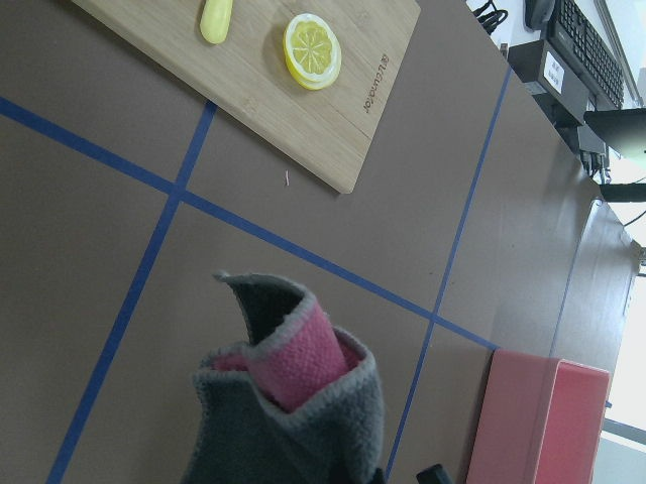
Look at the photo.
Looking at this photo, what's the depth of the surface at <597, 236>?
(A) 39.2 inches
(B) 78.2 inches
A
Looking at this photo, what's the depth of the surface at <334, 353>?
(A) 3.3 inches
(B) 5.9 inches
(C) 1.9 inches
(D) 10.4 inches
B
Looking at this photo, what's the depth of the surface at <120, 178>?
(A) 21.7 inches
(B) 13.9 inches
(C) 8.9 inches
B
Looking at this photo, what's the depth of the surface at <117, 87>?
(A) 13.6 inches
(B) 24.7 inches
A
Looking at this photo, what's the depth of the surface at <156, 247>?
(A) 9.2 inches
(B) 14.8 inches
B
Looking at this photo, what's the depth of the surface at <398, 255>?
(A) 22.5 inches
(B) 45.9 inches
A
